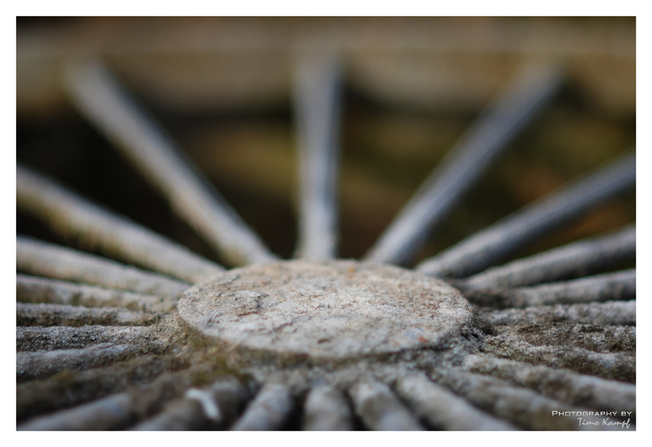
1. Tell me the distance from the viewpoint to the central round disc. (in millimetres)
181mm
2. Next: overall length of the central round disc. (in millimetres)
80mm
